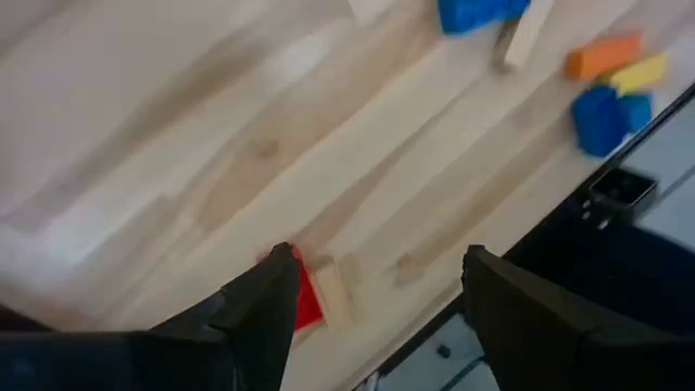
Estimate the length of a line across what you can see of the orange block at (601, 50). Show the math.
Real size ≈ 2.9 cm
Opposite edges: (596, 39), (610, 69)
Size in pixels = √((610 - 596)² + (69 - 39)²) = 33 px
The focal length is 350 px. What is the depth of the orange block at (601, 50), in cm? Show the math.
Distance from the camera = focal length × real size / size in pixels = 350 × 2.9 / 33 = 30.8 cm
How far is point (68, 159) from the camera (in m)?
0.196
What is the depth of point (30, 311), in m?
0.220
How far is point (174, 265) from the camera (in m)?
0.244
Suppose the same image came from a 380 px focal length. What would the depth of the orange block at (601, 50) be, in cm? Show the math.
Distance from the camera = focal length × real size / size in pixels = 380 × 2.9 / 33 = 33.4 cm
